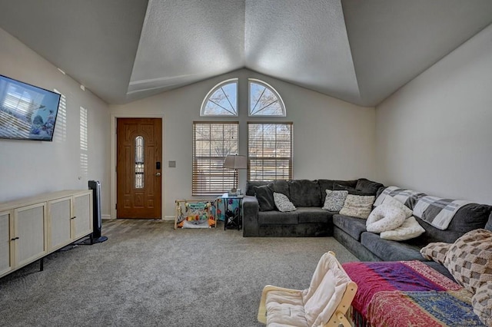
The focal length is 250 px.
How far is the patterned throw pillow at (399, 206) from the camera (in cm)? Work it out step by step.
Edge pixels: (384, 199), (412, 214)
True size: about 40.0 cm
Apparent size = sqrt((412 - 384)^2 + (214 - 199)^2) = 32 px
Depth = focal length * true size / apparent size = 250 * 40.0 / 32 = 312.5 cm
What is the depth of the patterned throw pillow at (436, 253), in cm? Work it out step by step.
Edge pixels: (419, 251), (448, 251)
True size: about 24.5 cm
Apparent size = 448 - 419 = 29 px
Depth = focal length * true size / apparent size = 250 * 24.5 / 29 = 211.2 cm
